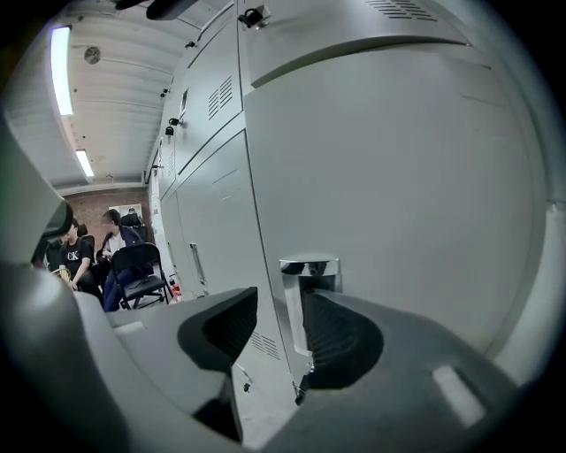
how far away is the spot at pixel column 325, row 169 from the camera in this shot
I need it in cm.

About 10.2cm.

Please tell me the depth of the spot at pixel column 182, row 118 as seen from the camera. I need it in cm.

It's 24.8cm away.

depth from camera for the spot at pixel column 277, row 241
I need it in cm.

Depth: 14.2cm.

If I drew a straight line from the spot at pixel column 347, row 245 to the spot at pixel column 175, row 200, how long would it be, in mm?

About 414mm.

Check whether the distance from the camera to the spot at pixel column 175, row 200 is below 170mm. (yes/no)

No

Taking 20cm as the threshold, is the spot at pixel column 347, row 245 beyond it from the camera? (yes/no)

No

